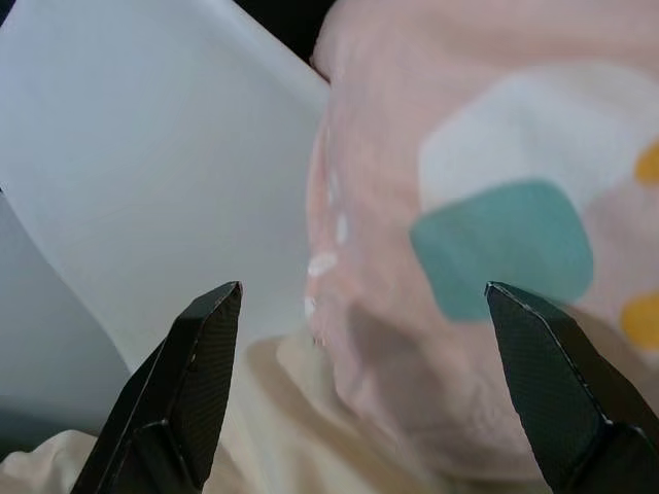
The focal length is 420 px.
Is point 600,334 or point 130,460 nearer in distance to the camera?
point 130,460

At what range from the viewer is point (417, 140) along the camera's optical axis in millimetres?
136

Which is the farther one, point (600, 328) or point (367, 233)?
point (367, 233)

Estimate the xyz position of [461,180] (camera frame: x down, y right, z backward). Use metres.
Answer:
(-0.019, 0.040, -0.125)

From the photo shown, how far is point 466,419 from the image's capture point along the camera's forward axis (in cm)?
13.0

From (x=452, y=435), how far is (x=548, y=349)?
6.6cm

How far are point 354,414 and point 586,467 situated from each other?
0.344 feet

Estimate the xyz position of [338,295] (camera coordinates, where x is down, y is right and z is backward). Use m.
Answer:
(0.022, 0.003, -0.174)

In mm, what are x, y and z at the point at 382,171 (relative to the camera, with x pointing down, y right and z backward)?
(-25, 18, -146)

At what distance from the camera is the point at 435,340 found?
137 mm

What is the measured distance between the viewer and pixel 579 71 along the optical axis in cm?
10.5

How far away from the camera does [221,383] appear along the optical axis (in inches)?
3.65

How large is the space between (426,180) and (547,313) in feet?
0.194

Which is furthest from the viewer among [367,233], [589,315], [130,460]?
[367,233]

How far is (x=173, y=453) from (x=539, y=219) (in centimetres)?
10.1

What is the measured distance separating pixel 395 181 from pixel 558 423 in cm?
8.6

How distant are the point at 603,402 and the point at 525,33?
3.86 inches

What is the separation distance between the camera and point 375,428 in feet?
0.518

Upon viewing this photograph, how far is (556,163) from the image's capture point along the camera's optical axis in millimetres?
107

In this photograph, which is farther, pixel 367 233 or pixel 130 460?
pixel 367 233

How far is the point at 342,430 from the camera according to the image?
17.6 cm

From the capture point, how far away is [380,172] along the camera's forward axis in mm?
147

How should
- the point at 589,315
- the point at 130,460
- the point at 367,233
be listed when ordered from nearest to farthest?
the point at 130,460, the point at 589,315, the point at 367,233
